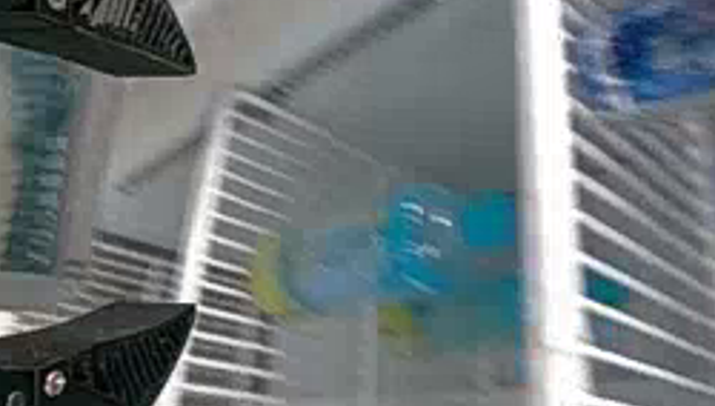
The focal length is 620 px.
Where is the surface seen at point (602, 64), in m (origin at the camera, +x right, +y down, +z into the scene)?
(0.102, -0.058, 0.250)

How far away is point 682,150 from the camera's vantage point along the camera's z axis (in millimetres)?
344

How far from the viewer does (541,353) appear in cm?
20.0

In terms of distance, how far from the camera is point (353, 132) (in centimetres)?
55.1

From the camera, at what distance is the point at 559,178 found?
220 millimetres

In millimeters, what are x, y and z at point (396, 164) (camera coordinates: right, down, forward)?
(38, -38, 603)

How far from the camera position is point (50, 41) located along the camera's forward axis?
14.1 centimetres

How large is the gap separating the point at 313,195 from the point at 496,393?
0.27 m

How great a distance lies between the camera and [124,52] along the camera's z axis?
152 mm

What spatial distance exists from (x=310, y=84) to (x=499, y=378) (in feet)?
1.13

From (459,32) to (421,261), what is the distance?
16.3cm

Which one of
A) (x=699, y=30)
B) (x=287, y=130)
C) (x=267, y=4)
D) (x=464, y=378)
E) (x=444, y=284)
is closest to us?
(x=699, y=30)

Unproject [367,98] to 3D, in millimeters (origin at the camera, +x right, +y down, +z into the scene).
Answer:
(9, -84, 497)

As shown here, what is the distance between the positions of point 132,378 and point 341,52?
326mm

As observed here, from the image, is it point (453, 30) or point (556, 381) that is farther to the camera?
point (453, 30)

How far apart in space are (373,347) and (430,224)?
22.7 centimetres

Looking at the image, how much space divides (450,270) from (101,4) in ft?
0.81

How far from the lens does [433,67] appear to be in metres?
0.45

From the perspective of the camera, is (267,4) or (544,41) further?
(267,4)

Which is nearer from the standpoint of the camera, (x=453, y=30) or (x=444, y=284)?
(x=444, y=284)

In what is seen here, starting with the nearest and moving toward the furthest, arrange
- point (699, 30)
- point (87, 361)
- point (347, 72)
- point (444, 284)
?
1. point (87, 361)
2. point (699, 30)
3. point (444, 284)
4. point (347, 72)

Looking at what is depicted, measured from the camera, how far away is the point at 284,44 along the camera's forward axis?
1.456 feet

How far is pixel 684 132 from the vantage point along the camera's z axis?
0.35m
